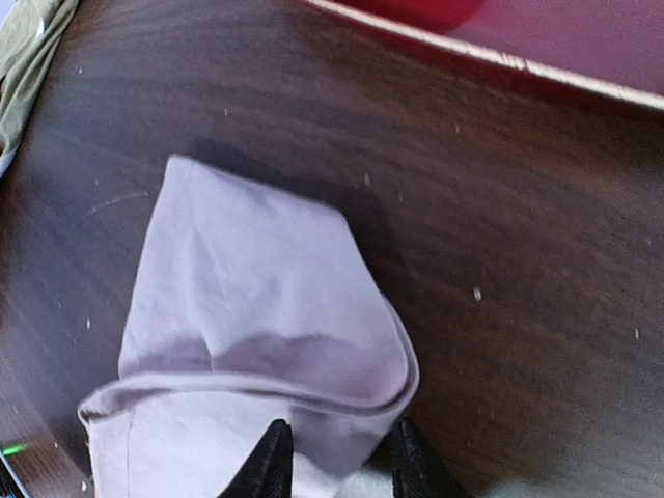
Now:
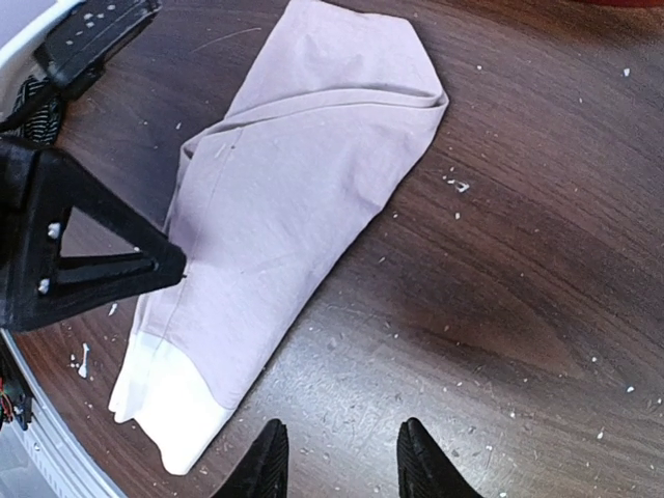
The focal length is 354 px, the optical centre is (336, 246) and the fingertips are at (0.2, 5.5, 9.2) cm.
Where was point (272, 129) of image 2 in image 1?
[170, 405]
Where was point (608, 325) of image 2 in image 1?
out of view
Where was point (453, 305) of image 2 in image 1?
out of view
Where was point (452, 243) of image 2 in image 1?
out of view
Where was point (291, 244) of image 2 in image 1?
out of view
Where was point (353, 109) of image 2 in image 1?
[267, 396]
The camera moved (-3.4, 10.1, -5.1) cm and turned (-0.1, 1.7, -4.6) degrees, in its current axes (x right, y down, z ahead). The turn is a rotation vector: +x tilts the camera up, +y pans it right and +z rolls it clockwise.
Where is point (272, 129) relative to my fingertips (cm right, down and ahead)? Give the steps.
Match in image 1: (170, 405)
Lens distortion: too large to triangulate
Depth ≈ 15.1 cm
Right of the camera ≈ -2.9 cm
Down from the camera ≈ -5.3 cm
Offset = (right, down, depth) - fingertips = (-2.9, -5.3, 15.1) - (0.2, 5.5, 9.2) = (-3.1, -10.8, 5.9) cm
Would closing now pinch that exact spot? no
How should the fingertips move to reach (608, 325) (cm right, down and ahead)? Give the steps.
Match in image 1: out of view, so can't triangulate
Depth ≈ 11.8 cm
Right of the camera ≈ 11.7 cm
Down from the camera ≈ 3.4 cm
Offset = (right, down, depth) - fingertips = (11.7, 3.4, 11.8) - (0.2, 5.5, 9.2) = (11.5, -2.1, 2.6) cm
Would closing now pinch that exact spot? no
